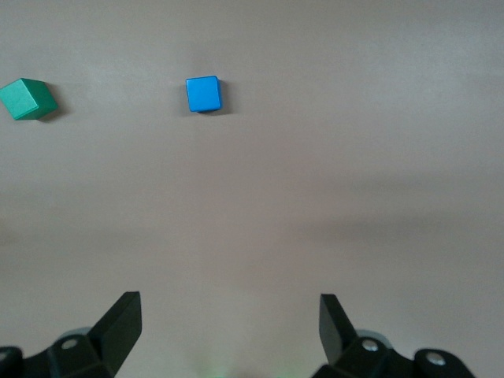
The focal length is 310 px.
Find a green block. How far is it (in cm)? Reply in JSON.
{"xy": [27, 98], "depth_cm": 46.9}
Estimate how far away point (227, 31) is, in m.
0.498
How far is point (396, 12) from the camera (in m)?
0.491
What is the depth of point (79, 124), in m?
0.530
